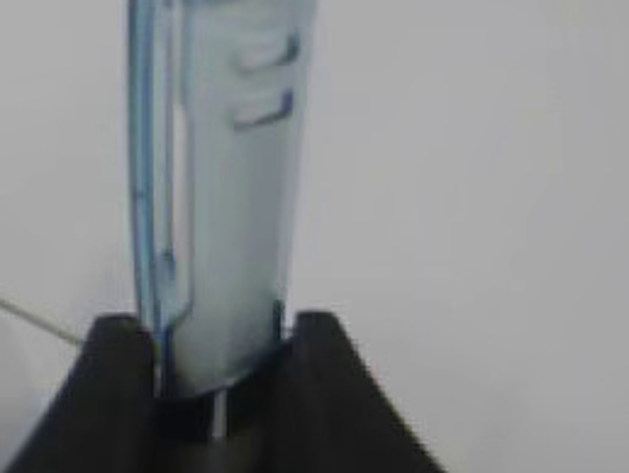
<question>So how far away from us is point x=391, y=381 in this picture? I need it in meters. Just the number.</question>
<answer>0.347</answer>
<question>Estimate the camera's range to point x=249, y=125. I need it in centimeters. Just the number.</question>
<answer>9.8</answer>
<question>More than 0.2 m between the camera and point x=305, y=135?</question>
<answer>Yes.</answer>
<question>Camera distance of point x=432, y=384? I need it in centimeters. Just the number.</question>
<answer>34.9</answer>
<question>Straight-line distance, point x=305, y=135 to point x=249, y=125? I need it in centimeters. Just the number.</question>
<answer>32.5</answer>
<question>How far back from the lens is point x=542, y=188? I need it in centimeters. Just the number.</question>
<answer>41.9</answer>
